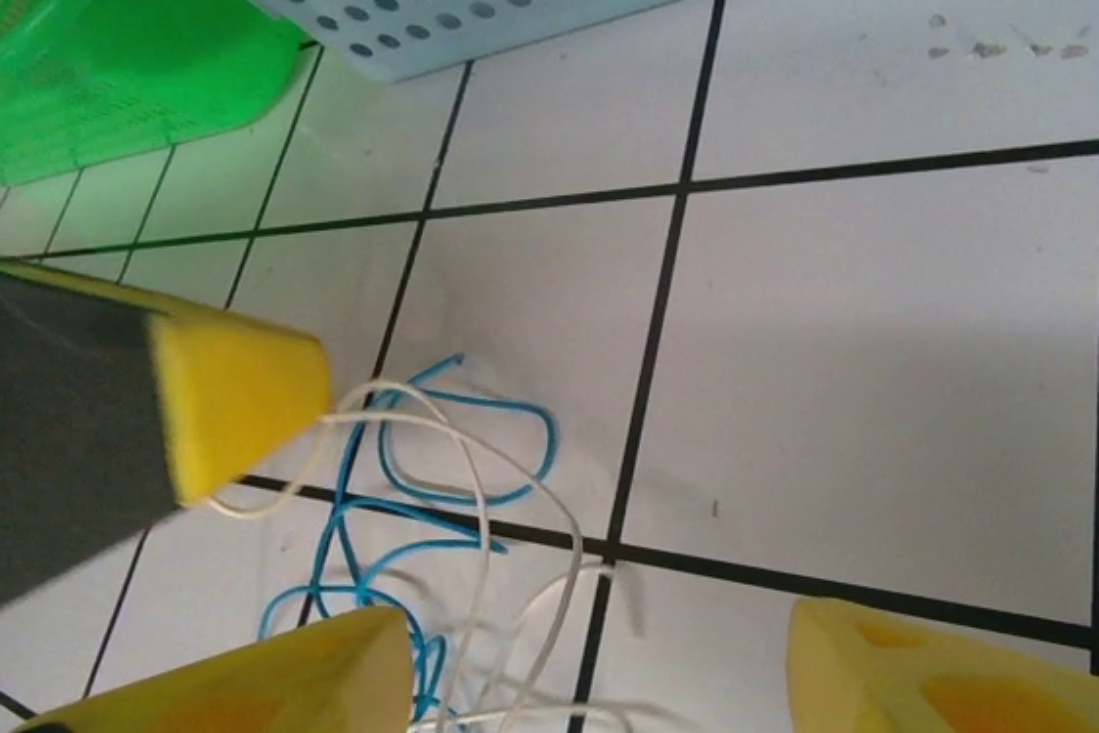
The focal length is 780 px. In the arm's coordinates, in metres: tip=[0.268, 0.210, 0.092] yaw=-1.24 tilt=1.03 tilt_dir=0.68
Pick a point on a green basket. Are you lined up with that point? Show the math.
Green basket: pixel (98, 49)
Spot straight below the gripper: (799, 685)
Gap right in the image ~ -0.203 m
Gap up in the image ~ 0.224 m
Image right, in the arm's axes = (cos(yaw), sin(yaw)) = (cos(-1.24), sin(-1.24)) = (0.325, -0.946)
Image up, in the arm's axes = (-sin(yaw), cos(yaw)) = (0.946, 0.325)
Move = gap right * image right + gap up * image up = -0.203 * (0.325, -0.946) + 0.224 * (0.946, 0.325) = (0.146, 0.265) m
Goal = tip + move = (0.268, 0.210) + (0.146, 0.265) = (0.414, 0.475) m
Length of the move = sqrt(0.146**2 + 0.265**2) = 0.303 m
Lined up (within 0.02 m)? 0.303 >= 0.02, so no
